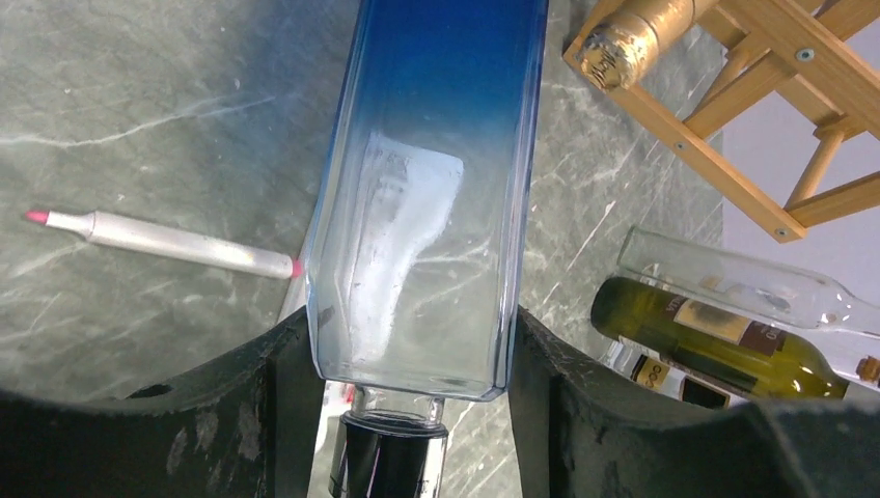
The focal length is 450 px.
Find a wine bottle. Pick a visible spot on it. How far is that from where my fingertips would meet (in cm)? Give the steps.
Where the fingertips would meet: pixel (420, 304), depth ~ 14.9 cm
Wine bottle: pixel (765, 362), depth ~ 39.8 cm
Ahead = object depth - fingertip depth = 39.8 - 14.9 = 24.9 cm
Right of the fingertips ~ 29.9 cm
Down from the fingertips ~ 8.2 cm
Straight-line distance = sqrt(ahead**2 + right**2 + down**2) = sqrt(24.9**2 + 29.9**2 + 8.2**2) = 39.8 cm
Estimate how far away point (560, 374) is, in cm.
8.3
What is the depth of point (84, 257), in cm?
18.0
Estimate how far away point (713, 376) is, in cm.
43.1
